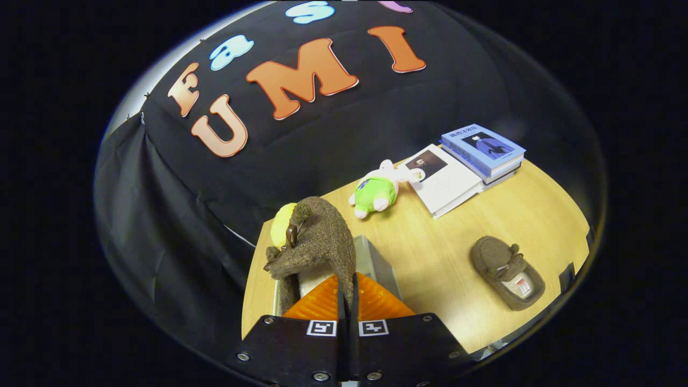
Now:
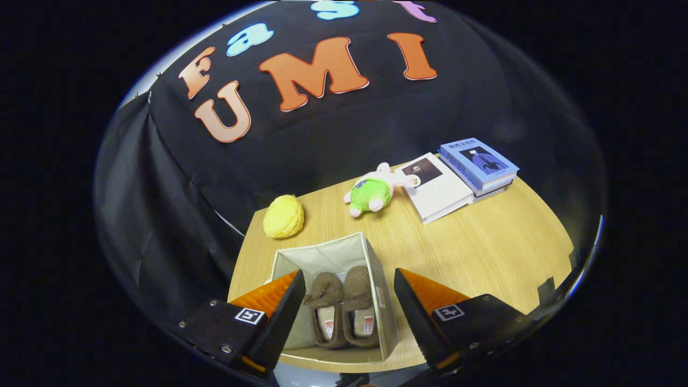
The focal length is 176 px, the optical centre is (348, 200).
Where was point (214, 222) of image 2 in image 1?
[225, 236]
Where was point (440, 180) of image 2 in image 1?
[445, 171]
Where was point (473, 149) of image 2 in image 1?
[475, 135]
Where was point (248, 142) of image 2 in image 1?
[248, 154]
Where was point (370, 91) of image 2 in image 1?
[361, 89]
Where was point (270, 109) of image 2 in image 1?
[264, 119]
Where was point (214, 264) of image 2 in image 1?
[229, 276]
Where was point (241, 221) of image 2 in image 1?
[251, 233]
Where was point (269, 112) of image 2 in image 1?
[263, 122]
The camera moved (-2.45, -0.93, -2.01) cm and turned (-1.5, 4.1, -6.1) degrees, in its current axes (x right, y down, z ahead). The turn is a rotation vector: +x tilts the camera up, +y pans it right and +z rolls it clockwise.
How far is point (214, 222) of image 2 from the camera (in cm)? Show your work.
Match in image 1: (225, 236)
Lens distortion: too large to triangulate
Estimated depth ≈ 86.4 cm
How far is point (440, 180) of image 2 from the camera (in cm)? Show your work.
Match in image 1: (445, 171)
Lens distortion: too large to triangulate
Estimated depth ≈ 48.8 cm
